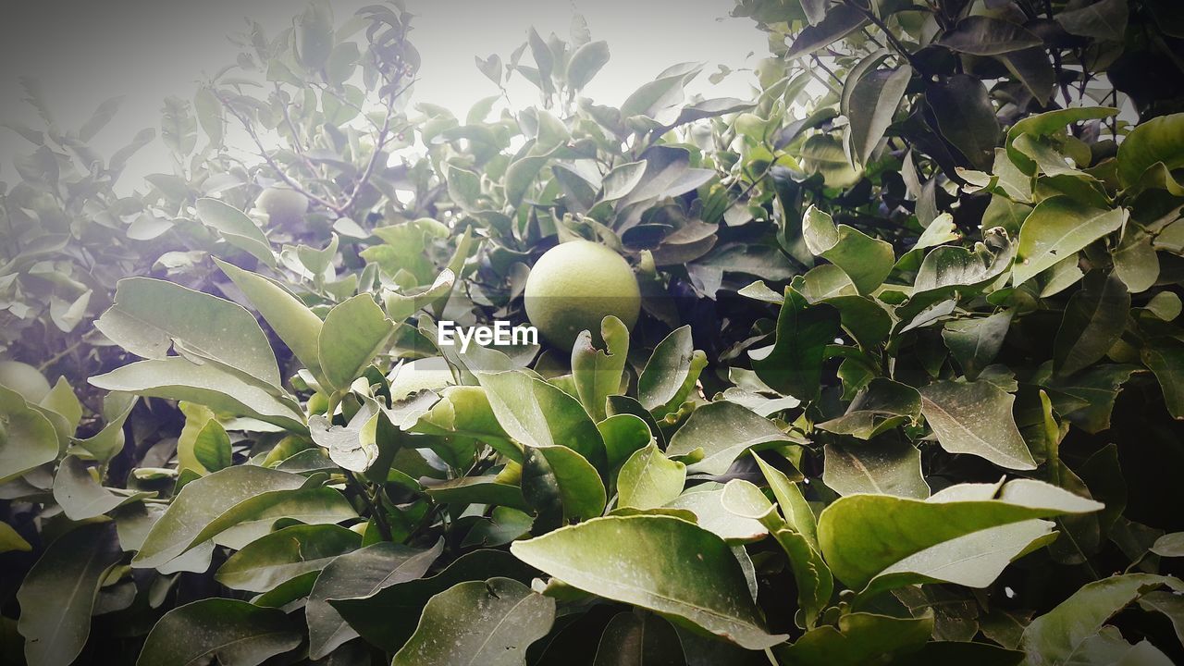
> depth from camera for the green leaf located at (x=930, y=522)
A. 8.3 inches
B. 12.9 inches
A.
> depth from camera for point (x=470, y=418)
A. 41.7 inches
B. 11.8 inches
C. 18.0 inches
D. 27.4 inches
B.
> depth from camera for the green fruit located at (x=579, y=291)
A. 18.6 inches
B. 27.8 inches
A.
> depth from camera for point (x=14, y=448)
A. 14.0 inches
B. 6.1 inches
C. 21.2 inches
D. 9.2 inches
A.
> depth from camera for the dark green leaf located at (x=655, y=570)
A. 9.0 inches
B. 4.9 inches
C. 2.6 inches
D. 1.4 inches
A.
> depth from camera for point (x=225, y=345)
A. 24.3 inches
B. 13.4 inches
B.
